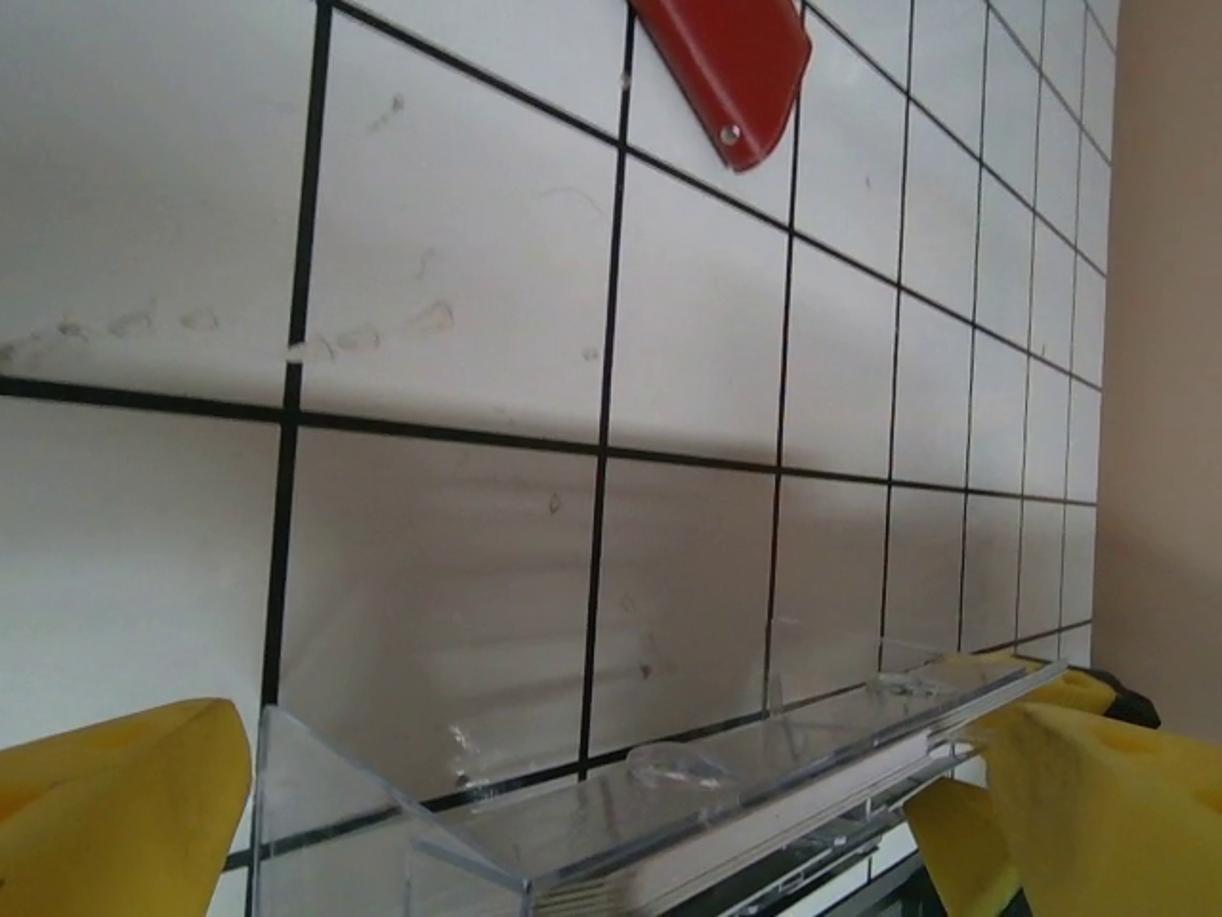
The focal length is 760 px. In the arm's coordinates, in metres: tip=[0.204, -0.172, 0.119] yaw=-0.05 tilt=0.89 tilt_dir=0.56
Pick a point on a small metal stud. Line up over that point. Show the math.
Small metal stud: at (730, 134)
Spot straight below the gripper: (270, 612)
Offset right in the image: about 0.153 m
Offset up in the image: about 0.151 m
Image right, in the arm's axes = (cos(yaw), sin(yaw)) = (cos(-0.05), sin(-0.05)) = (0.999, -0.050)
Image up, in the arm's axes = (-sin(yaw), cos(yaw)) = (0.050, 0.999)
Move = offset right * image right + offset up * image up = 0.153 * (0.999, -0.050) + 0.151 * (0.050, 0.999) = (0.160, 0.143) m
New position = tip + move = (0.204, -0.172) + (0.160, 0.143) = (0.364, -0.029) m
Length of the move = sqrt(0.160^2 + 0.143^2) = 0.215 m
Lined up before the move (within 0.02 m)? 0.215 >= 0.02, so no
